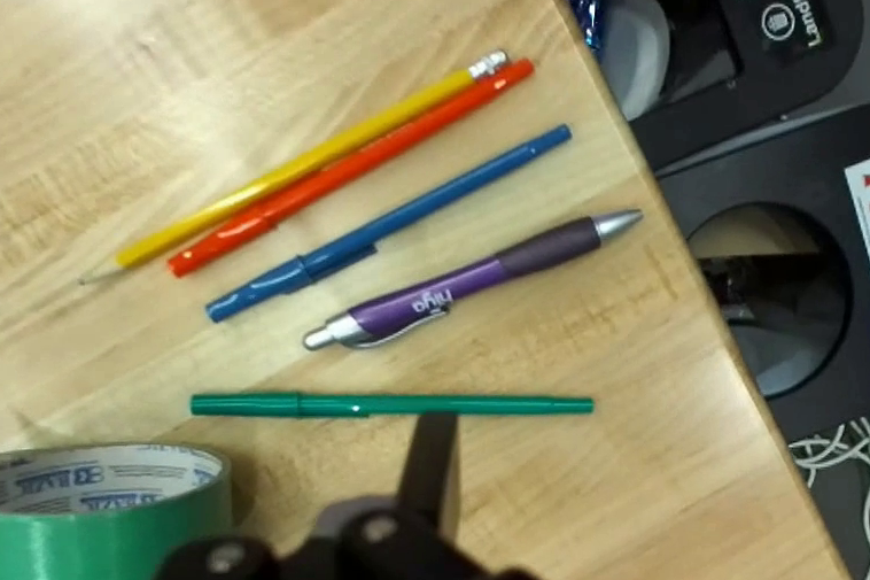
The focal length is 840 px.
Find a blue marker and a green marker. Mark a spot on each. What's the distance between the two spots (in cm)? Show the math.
Blue marker: at (409, 211), depth ≈ 31.3 cm
Green marker: at (491, 404), depth ≈ 33.1 cm
Gap across the image ≈ 7.9 cm
Depth gap = 33.1 - 31.3 = 1.8 cm
Straight-line distance = √(gap across the image² + depth gap²) = √(7.9² + 1.8²) = 8.1 cm
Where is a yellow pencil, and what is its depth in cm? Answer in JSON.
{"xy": [296, 172], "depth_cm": 30.5}
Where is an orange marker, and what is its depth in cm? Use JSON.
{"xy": [351, 165], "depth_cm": 30.7}
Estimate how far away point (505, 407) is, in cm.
33.2
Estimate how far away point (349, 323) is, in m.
0.312
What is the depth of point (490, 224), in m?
0.323
